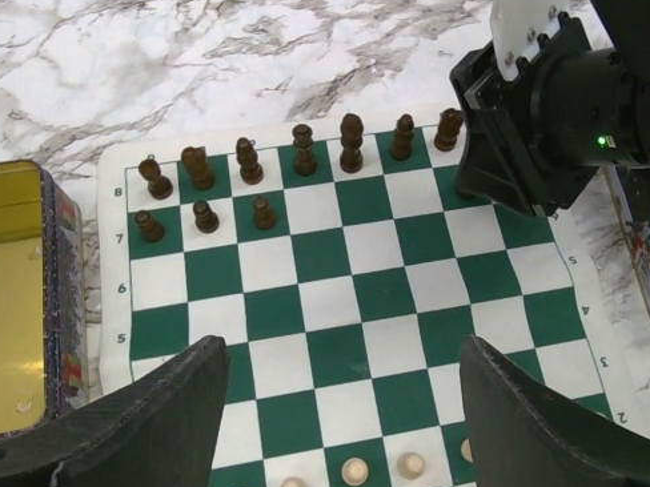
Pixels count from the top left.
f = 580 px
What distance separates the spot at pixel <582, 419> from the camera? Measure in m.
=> 0.086 m
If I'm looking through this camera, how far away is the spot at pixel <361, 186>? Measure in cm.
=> 42.4 cm
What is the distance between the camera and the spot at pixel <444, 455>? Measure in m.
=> 0.344 m
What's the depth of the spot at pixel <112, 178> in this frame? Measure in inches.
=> 17.0 in
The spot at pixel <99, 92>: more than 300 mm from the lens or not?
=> yep
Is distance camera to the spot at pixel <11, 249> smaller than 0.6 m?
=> yep
